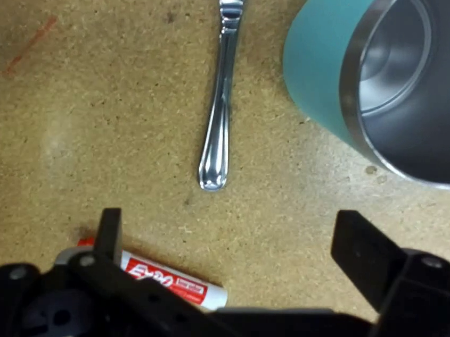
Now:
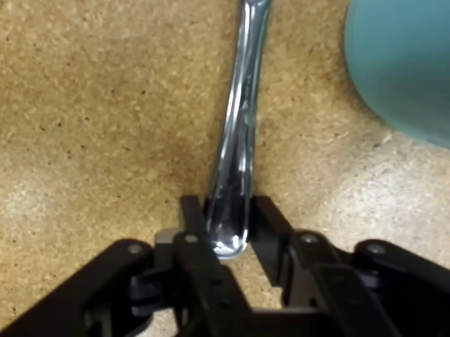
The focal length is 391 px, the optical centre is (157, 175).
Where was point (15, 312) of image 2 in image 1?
[70, 220]
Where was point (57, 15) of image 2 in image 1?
[104, 34]
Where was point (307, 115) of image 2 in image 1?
[258, 102]
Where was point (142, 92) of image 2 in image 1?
[156, 84]
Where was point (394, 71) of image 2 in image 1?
[296, 86]
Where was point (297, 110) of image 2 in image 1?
[253, 99]
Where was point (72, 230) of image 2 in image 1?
[108, 170]
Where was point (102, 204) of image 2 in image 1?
[128, 153]
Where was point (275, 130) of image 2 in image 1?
[238, 111]
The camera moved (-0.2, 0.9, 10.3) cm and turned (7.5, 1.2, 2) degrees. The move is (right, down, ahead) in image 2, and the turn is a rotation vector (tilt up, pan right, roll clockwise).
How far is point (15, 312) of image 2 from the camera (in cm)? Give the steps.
Same point in image 1: (70, 220)
Lens distortion: small
With the camera's turn undone = (70, 220) rotated by (-7.5, -1.2, -2) degrees = (62, 277)
Parallax in x = 62 − 15 = 47 px
Pixels from centre = 62 − 157 = -95 px
Depth = (focal length × move right − pixels from centre × move ahead) / parallax = (391 × (-0.2) − (-95) × 10.3) / 47 = (-78.2 − (-978.5)) / 47 = 900.3 / 47 = 19.2 cm
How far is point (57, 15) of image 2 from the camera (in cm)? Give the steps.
Same point in image 1: (104, 34)
Lens distortion: small
With the camera's turn undone = (104, 34) rotated by (-7.5, -1.2, -2) degrees = (94, 91)
Parallax in y = 91 − 15 = 76 px
Pixels from centre = 91 − 175 = -84 px
Depth = (focal length × move down − pixels from centre × move ahead) / parallax = (391 × 0.9 − (-84) × 10.3) / 76 = (351.9 − (-865.2)) / 76 = 1217.1 / 76 = 16.0 cm
